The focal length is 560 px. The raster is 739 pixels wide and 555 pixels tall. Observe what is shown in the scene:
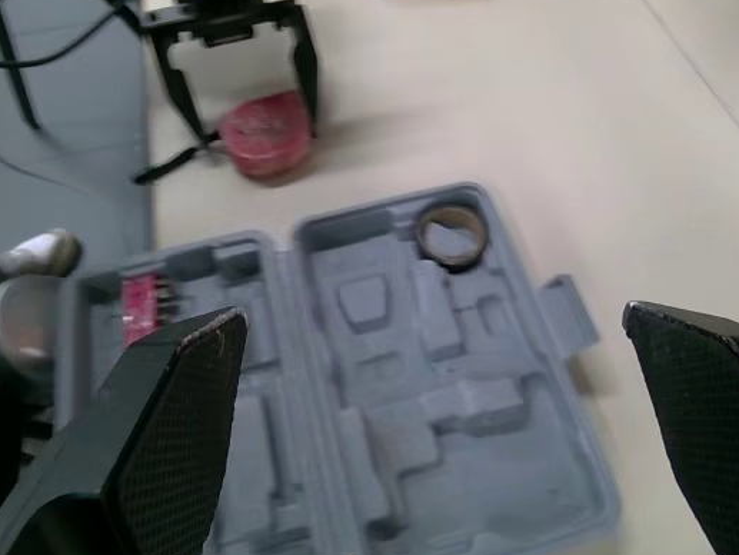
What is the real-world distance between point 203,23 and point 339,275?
0.574ft

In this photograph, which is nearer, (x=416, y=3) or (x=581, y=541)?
(x=581, y=541)

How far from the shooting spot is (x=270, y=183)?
364 mm

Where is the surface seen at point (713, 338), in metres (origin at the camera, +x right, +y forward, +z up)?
(0.047, 0.074, -0.008)

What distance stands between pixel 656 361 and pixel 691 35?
1.380ft

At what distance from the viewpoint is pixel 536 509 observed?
9.90 inches

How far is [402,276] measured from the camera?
1.040 feet

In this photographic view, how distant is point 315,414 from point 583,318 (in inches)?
5.47

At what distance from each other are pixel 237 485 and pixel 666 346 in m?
0.221

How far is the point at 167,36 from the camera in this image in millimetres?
347

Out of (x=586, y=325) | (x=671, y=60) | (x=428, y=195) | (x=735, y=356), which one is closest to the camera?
(x=735, y=356)

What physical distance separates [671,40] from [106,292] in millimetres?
425

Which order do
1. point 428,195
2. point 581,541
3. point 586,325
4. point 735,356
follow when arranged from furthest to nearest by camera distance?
point 428,195 → point 586,325 → point 581,541 → point 735,356

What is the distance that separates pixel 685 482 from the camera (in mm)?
82

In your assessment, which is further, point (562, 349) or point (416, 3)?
point (416, 3)

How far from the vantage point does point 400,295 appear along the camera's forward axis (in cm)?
31.2

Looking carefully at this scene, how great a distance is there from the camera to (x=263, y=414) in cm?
27.6

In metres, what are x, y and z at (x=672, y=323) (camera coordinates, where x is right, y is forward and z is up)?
(0.047, 0.085, -0.007)

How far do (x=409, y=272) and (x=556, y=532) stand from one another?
0.491 feet

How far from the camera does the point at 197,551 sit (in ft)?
0.242

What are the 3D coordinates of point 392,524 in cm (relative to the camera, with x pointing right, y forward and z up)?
(1.0, 25.2, -11.1)

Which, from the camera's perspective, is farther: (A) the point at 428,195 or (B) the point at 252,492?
(A) the point at 428,195

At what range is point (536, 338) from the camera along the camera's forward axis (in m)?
0.284
